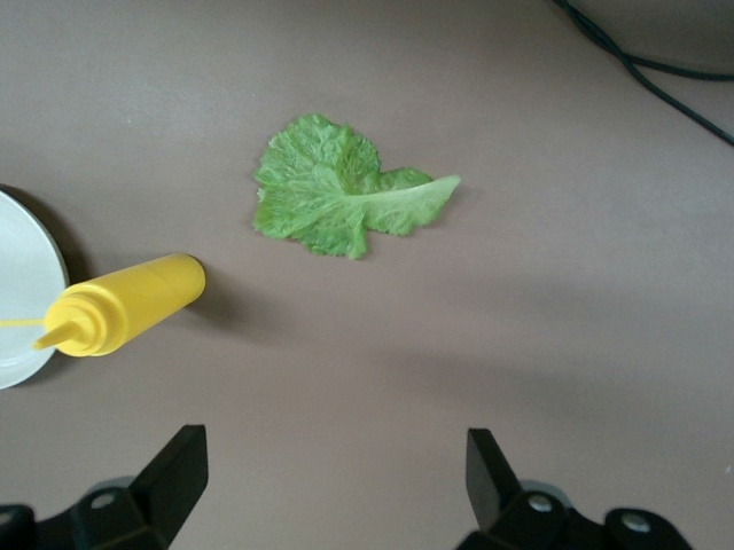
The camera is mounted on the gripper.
How far is point (162, 482) from where the picture was taken?
A) 3 cm
B) 12 cm
C) 5 cm
D) 7 cm
Answer: B
Work out how far point (430, 520) is from the camera's viewpoint.
A) 93 cm
B) 22 cm
C) 11 cm
D) 45 cm
Answer: D
Depth reading at point (671, 499)?
A) 44 cm
B) 84 cm
Answer: A
